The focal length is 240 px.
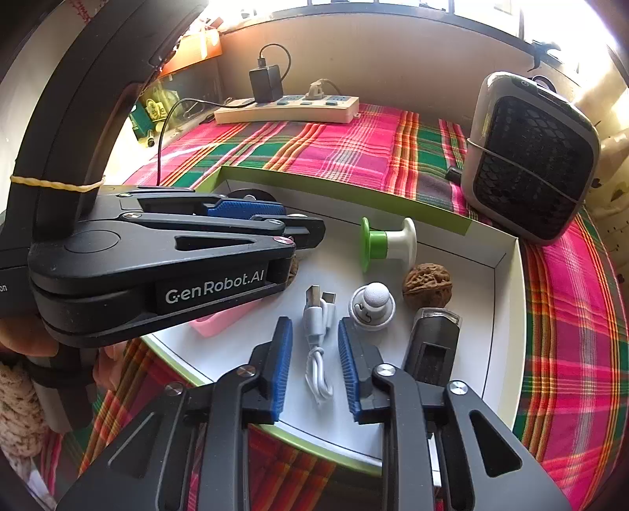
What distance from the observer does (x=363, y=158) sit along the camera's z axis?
239 millimetres

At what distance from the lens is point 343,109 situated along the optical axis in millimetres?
289

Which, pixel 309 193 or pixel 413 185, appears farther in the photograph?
pixel 413 185

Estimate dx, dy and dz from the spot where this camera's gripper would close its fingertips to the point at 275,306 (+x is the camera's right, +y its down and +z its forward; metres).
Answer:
(-0.024, -0.011, 0.016)

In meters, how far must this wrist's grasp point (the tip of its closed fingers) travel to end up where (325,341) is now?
0.009

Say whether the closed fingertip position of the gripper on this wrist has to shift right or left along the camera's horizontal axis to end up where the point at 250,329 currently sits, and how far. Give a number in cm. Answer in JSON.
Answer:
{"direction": "left", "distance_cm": 3.8}

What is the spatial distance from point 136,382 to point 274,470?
108 millimetres

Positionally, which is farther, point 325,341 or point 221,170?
point 221,170

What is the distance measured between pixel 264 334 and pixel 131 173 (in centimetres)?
39.4

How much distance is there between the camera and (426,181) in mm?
208

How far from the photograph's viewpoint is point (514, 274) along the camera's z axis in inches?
4.34

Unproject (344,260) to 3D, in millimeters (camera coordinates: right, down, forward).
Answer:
(21, -2, 160)

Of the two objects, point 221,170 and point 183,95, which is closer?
point 221,170

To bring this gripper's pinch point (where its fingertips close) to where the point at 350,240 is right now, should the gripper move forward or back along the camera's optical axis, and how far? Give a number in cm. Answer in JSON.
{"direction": "forward", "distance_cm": 4.0}

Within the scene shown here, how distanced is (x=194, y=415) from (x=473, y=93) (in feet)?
1.750

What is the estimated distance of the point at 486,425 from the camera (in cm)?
4.5

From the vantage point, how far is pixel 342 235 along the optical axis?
171mm

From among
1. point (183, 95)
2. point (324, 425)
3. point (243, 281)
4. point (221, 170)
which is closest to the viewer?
point (243, 281)

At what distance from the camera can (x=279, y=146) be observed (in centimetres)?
27.1

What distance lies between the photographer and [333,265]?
158mm

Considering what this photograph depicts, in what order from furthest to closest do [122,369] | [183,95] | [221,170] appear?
[183,95]
[221,170]
[122,369]

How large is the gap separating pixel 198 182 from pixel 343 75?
0.366m

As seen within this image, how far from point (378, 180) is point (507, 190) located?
120 millimetres

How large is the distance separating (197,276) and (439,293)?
4.52 inches

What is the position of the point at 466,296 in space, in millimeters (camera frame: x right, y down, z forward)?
(100, 21, 134)

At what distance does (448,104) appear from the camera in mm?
324

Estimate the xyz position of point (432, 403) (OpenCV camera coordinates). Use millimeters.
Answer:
(39, 45, 62)
